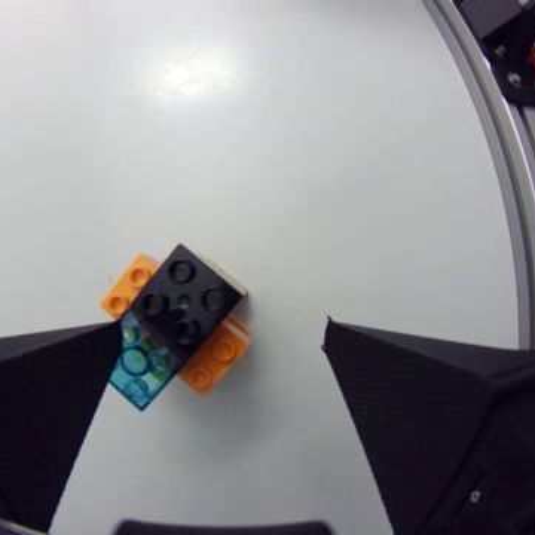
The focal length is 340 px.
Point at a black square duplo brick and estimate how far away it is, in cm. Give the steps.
Location: (192, 294)
Edge pixels: (156, 334), (214, 266)
Size in the image = √((214 − 156)² + (334 − 266)²) = 89 px
Real size ≈ 3.5 cm
Distance = focal length × real size ÷ size in the image = 340 × 3.5 ÷ 89 = 13.4 cm
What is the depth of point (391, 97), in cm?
22.5
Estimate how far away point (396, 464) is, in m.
0.063
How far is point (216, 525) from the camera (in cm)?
19.4
